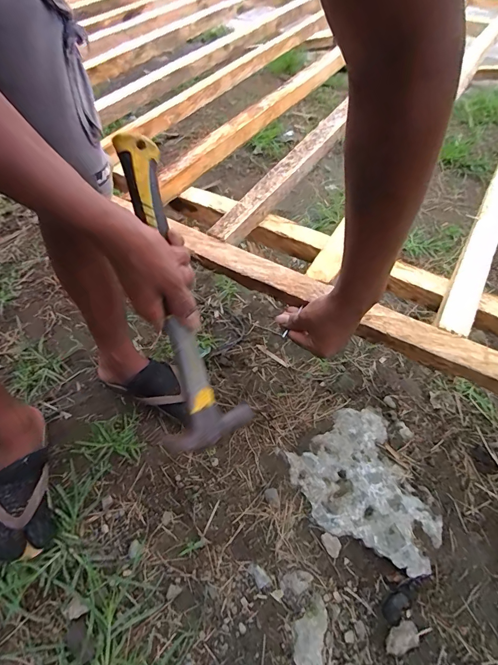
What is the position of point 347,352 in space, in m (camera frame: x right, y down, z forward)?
(0.229, 0.046, 0.847)

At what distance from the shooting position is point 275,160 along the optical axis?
52.84 inches

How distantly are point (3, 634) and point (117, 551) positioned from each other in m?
0.173

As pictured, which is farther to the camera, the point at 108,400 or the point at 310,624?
the point at 108,400

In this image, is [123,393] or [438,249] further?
[438,249]

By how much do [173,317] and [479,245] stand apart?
50.9cm

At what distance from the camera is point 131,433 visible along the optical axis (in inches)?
27.63

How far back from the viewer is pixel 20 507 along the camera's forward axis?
572 mm

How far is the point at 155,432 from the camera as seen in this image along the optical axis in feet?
2.338

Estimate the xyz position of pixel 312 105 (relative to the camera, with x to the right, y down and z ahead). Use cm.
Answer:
(27.5, -97.8, 156.0)

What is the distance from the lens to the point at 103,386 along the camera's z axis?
2.511ft

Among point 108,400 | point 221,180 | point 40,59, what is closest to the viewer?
point 40,59

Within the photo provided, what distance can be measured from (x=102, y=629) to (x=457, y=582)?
55.2cm

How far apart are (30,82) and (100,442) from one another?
21.96 inches

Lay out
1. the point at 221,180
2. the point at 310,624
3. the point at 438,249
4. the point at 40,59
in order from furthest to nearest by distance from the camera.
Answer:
the point at 221,180 → the point at 438,249 → the point at 310,624 → the point at 40,59

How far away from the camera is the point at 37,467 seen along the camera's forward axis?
0.596m

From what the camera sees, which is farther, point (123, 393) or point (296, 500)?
point (123, 393)

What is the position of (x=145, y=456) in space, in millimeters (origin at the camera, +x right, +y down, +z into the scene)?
(-194, 233, 681)

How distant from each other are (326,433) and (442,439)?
0.798 feet

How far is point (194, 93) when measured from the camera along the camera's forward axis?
37.53 inches

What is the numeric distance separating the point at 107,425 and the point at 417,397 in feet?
2.111

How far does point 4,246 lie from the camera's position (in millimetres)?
1043

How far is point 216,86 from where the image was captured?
98.7 centimetres
